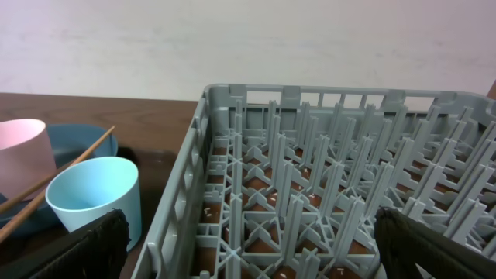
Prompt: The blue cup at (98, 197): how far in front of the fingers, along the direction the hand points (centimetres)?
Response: 14.3 cm

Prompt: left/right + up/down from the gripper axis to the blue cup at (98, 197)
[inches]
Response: left by 6.2 in, then down by 3.8 in

